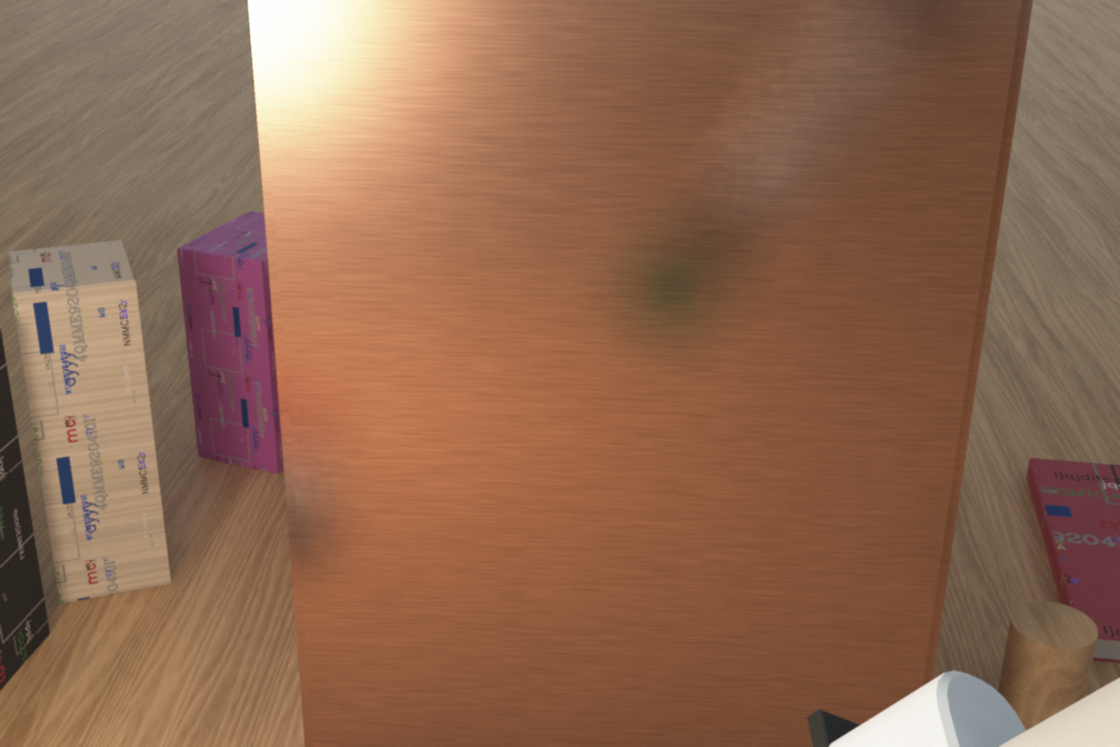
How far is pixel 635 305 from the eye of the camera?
639 millimetres

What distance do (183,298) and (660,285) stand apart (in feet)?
1.587

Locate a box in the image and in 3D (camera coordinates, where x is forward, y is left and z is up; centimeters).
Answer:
(91, 417), at (84.4, 27.5, -2.6)

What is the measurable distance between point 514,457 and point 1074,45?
2.081 meters

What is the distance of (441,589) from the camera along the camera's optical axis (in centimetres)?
70.6

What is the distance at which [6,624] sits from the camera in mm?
805

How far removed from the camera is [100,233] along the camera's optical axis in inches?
59.33

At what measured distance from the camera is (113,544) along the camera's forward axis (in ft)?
2.891

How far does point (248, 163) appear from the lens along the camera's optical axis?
174.9 centimetres

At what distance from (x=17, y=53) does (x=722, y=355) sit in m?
1.947

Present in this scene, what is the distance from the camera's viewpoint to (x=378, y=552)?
70.0cm

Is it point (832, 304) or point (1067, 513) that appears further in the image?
point (1067, 513)

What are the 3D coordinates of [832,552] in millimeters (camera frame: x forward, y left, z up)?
(686, -130, -85)

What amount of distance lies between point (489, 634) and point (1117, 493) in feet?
1.664

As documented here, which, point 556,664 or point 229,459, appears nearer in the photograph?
point 556,664

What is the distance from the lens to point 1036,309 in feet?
4.428

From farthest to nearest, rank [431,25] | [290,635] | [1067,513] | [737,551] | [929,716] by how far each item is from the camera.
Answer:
[1067,513], [290,635], [737,551], [431,25], [929,716]

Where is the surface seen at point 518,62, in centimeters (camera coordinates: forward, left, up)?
(59.7, 1.7, 12.9)
